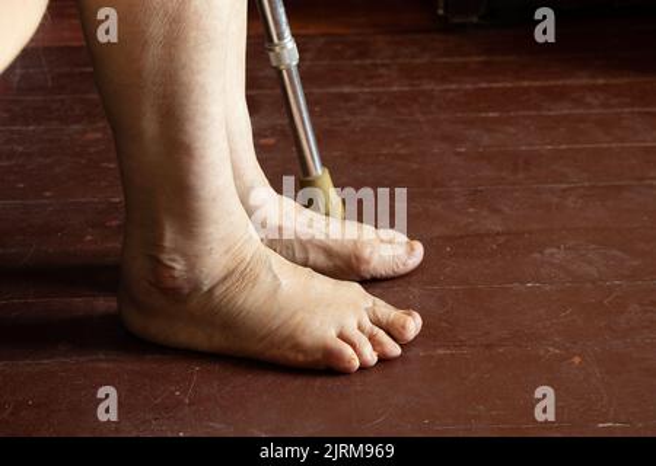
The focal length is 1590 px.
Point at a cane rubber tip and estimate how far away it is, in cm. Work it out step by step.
Location: (325, 194)
Endpoints: (312, 176), (338, 217)
Span in the image = sqrt((338 - 312)^2 + (217 - 176)^2) = 49 px
Actual span: about 4.3 cm
Depth = focal length * actual span / span in the image = 1590 * 4.3 / 49 = 139.5 cm
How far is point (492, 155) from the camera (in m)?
1.615
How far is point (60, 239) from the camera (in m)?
1.438
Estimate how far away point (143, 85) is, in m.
1.139
